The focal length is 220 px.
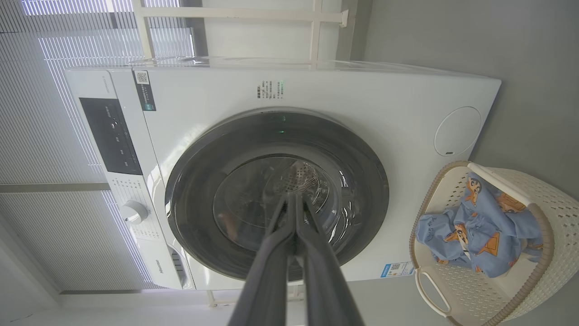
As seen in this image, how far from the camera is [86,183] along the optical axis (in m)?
1.497

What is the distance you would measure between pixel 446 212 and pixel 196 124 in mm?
550

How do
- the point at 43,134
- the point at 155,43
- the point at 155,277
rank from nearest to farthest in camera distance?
the point at 155,277 < the point at 155,43 < the point at 43,134

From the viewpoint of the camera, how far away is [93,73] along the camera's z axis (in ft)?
1.186

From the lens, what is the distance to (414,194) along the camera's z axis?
543 millimetres

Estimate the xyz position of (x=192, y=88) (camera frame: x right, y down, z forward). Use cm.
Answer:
(-16.4, -15.8, 38.5)

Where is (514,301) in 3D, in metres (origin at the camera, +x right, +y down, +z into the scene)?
(0.320, 0.173, 0.298)

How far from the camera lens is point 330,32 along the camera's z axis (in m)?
1.162

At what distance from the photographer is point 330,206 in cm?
57.4

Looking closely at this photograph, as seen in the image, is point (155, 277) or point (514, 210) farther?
point (155, 277)

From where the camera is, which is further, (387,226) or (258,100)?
(387,226)

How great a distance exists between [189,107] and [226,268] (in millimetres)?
402

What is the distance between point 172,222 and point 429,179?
587 millimetres

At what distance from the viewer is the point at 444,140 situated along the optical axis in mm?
478

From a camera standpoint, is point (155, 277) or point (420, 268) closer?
point (420, 268)

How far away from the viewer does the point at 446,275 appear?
0.504 metres

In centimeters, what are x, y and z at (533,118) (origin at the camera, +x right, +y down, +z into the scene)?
(45.5, -11.3, 39.4)

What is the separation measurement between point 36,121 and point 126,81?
60.36 inches

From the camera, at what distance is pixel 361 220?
1.719 feet

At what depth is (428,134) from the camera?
18.41 inches

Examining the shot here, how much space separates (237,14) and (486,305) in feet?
4.535

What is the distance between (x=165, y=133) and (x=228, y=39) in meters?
0.969

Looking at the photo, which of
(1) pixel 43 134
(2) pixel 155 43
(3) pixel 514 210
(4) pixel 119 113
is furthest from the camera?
(1) pixel 43 134
